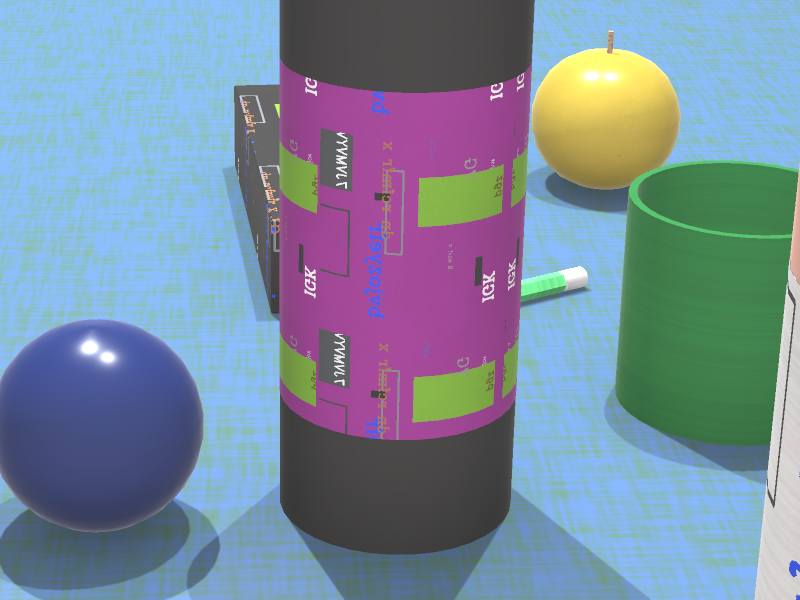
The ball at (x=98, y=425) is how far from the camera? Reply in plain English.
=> Maybe 60.7 centimeters.
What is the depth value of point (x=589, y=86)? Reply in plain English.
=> Point (x=589, y=86) sits about 92.1 centimeters away.
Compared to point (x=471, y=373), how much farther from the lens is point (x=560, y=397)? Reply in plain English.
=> 12.5 centimeters behind.
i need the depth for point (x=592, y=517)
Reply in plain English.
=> I'd say 66.1 centimeters.
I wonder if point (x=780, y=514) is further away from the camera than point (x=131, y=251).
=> Nope
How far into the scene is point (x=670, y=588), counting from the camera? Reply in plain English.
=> Around 62.1 centimeters.
